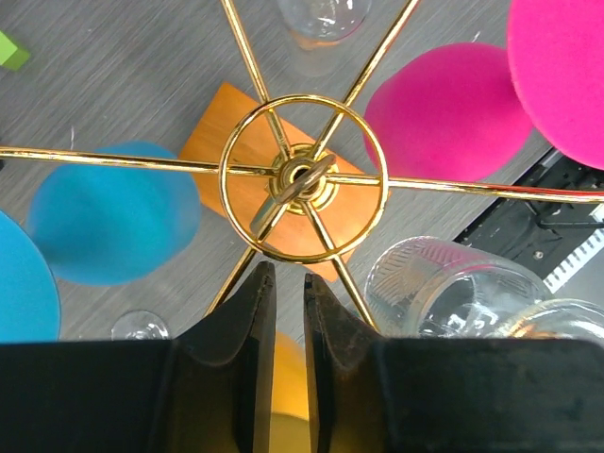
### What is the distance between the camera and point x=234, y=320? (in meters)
I'd say 0.092 meters.

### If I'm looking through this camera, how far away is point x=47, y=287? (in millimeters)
Roughly 124 millimeters from the viewpoint.

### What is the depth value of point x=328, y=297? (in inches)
4.3 inches or so.

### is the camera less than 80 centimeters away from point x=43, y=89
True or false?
True.

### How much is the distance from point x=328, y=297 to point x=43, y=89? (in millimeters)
They're about 451 millimeters apart.

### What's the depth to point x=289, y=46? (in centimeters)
Depth: 43.8 centimeters.

